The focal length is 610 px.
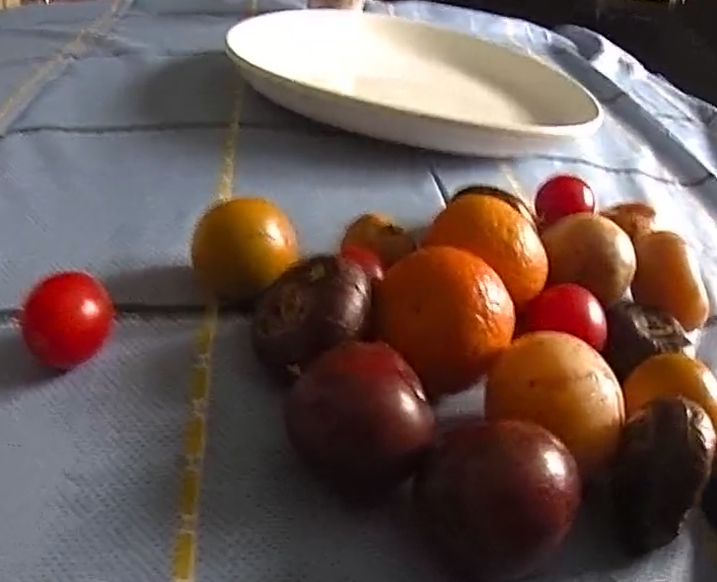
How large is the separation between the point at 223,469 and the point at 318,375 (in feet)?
0.123

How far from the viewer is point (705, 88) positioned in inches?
57.62

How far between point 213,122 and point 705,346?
0.942ft

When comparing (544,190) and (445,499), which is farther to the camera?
(544,190)

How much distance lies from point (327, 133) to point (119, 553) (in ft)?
0.883

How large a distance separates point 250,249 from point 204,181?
9.7 cm

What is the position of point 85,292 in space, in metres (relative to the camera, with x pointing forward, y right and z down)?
(0.175, -0.084, -0.003)

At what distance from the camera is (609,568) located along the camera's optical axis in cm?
14.0

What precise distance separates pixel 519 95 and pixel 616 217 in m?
0.217

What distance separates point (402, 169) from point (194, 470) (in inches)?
8.40

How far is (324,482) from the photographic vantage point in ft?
0.499

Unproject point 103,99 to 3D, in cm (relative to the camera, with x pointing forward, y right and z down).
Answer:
(36.2, -16.5, -13.3)

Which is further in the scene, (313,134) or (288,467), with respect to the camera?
(313,134)

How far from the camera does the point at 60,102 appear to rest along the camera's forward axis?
35.5cm

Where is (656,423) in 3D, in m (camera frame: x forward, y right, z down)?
(0.142, 0.078, 0.032)

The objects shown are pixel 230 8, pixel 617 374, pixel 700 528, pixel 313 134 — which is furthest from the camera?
pixel 230 8

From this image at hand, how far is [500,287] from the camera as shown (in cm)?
18.6

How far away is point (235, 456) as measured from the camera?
0.526 ft

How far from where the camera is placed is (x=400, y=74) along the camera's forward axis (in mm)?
455

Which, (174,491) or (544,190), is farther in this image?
(544,190)

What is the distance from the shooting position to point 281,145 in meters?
0.326

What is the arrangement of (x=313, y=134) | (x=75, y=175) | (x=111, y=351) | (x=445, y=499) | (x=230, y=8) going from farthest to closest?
1. (x=230, y=8)
2. (x=313, y=134)
3. (x=75, y=175)
4. (x=111, y=351)
5. (x=445, y=499)

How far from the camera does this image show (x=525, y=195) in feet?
1.074
